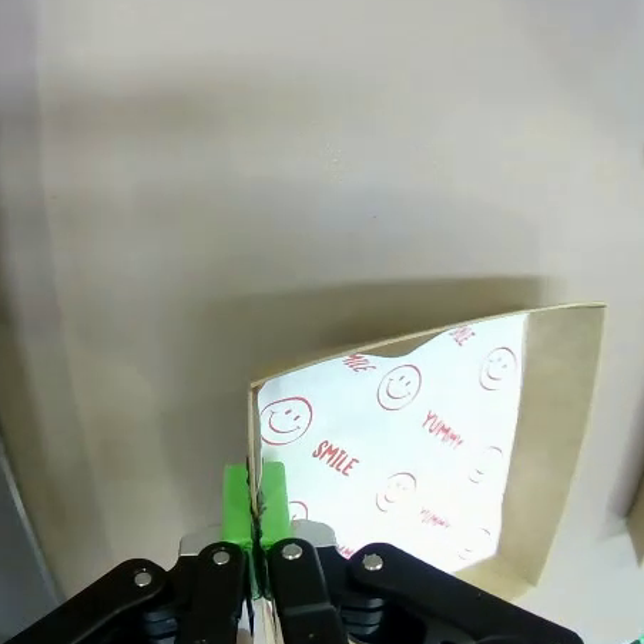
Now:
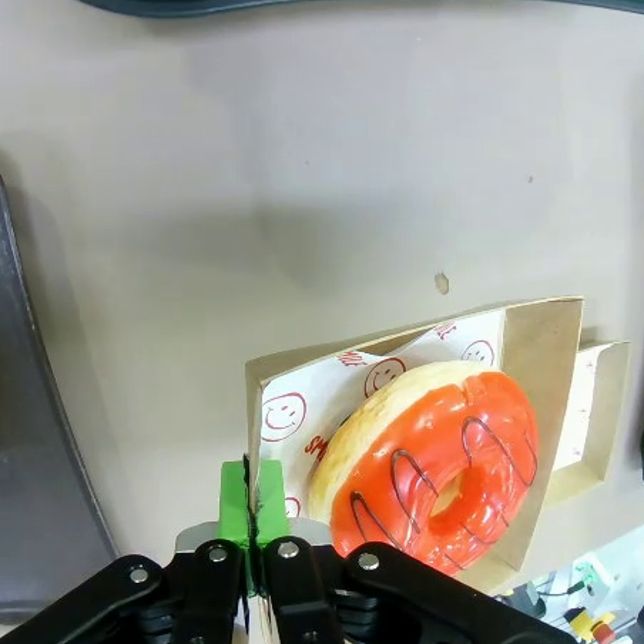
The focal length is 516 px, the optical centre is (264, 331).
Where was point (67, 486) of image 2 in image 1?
out of view
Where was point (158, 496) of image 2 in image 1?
[138, 476]
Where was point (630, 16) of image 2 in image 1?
out of view
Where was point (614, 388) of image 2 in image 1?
out of view
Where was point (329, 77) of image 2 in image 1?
out of view
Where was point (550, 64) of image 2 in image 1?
out of view
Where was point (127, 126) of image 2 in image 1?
out of view
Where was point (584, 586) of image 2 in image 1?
out of view
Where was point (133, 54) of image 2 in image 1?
out of view
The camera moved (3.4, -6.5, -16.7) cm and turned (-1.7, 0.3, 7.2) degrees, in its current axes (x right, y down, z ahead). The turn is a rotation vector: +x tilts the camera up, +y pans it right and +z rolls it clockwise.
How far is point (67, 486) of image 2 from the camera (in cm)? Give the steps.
In image 1: out of view, so can't triangulate
Depth by eye ~ 33.9 cm
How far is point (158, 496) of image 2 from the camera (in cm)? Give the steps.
In image 1: (138, 476)
Lens distortion: too large to triangulate
Depth by eye ~ 36.1 cm
